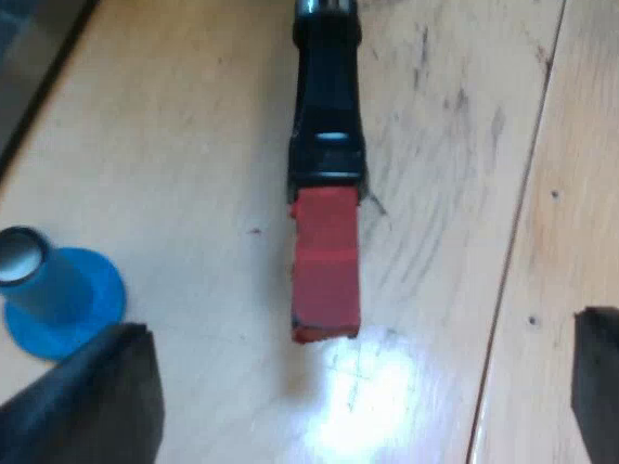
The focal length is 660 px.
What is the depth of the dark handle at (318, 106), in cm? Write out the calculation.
Actual size ≈ 2.1 cm
Edges: (296, 106), (359, 106)
Size in pixels = 359 − 296 = 63 px
Depth = focal length × actual size / size in pixels = 660 × 2.1 / 63 = 22.0 cm
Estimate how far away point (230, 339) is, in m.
0.299
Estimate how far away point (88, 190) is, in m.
0.324
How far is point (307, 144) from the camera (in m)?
0.208
